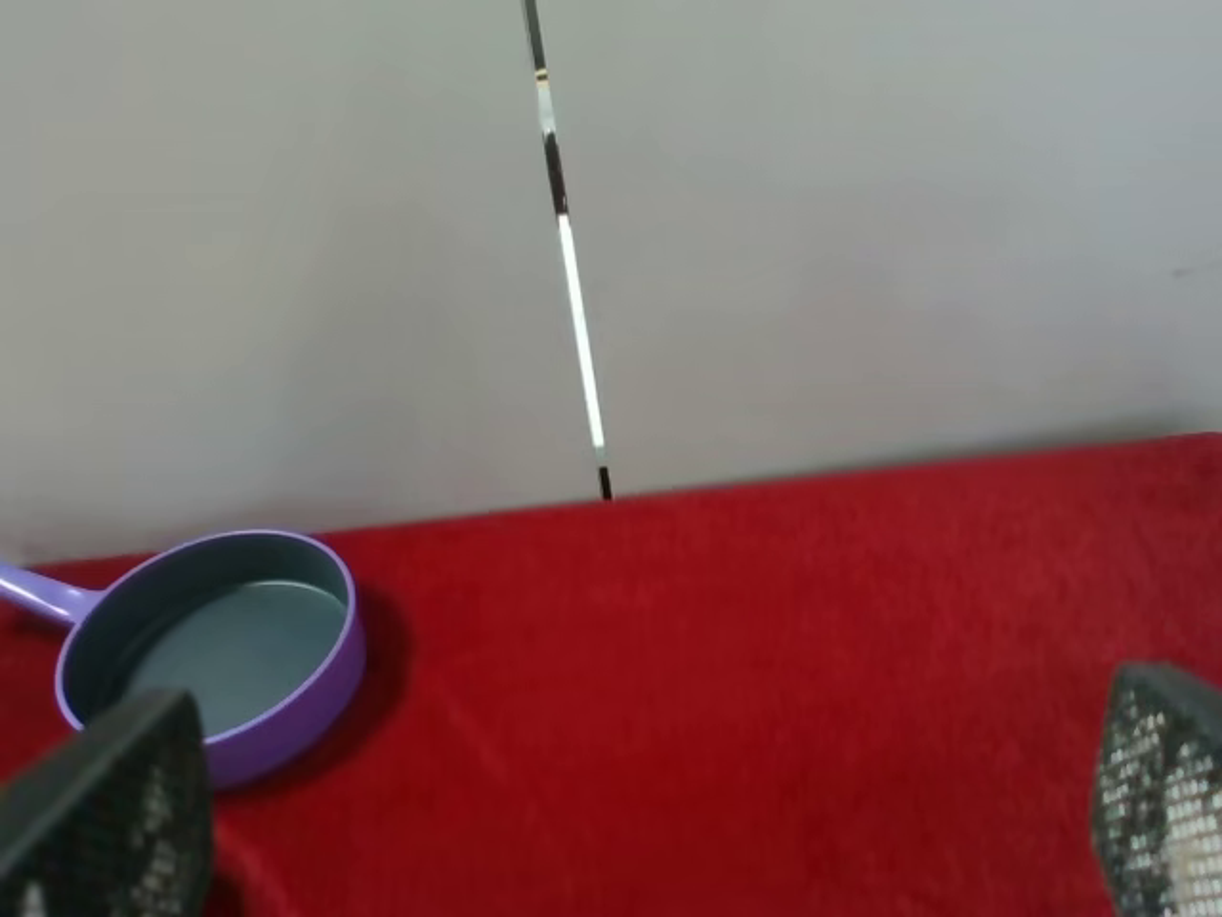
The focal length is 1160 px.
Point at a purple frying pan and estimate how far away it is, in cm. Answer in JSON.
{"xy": [239, 619], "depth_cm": 62.4}
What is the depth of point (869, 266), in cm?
60.1
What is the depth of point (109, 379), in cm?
61.8
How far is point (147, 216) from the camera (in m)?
0.561
